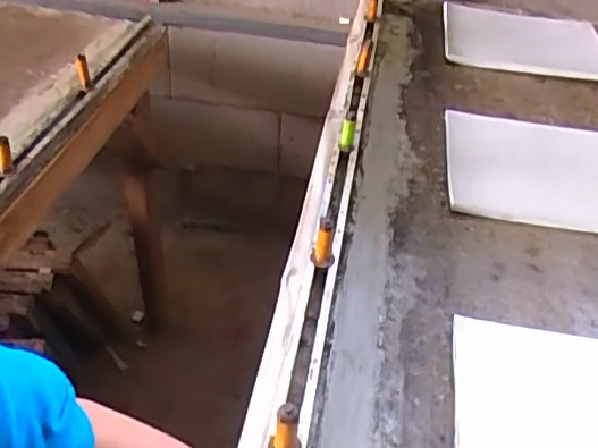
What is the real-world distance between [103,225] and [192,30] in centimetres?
65.3

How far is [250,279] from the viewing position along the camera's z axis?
194.1cm

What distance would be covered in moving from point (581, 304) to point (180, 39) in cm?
126.0

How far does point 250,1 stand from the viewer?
5.245 ft

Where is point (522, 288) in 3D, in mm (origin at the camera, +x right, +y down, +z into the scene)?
(211, 61, 610)

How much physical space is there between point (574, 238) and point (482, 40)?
45.2 centimetres

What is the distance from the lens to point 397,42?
1044mm

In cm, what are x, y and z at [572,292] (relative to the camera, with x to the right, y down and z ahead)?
(26.0, 6.5, 61.1)

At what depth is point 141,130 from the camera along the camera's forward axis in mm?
1108

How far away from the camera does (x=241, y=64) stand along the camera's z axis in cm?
163.6

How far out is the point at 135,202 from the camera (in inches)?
57.76

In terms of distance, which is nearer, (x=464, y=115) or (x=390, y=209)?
(x=390, y=209)

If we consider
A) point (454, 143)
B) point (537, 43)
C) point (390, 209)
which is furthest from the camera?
point (537, 43)

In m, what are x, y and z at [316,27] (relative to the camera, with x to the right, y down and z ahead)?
(0.041, -0.468, 1.555)

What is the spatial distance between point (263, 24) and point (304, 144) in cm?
32.1

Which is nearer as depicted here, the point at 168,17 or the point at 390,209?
the point at 390,209

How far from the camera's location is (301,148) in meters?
1.727

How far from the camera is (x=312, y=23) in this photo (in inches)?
61.40

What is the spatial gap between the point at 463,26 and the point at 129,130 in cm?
57.1

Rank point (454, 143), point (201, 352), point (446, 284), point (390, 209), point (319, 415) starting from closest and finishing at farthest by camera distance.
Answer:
point (319, 415) < point (446, 284) < point (390, 209) < point (454, 143) < point (201, 352)

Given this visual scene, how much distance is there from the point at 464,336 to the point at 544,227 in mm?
205

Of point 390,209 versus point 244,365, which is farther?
point 244,365

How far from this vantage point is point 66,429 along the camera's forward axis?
0.916ft
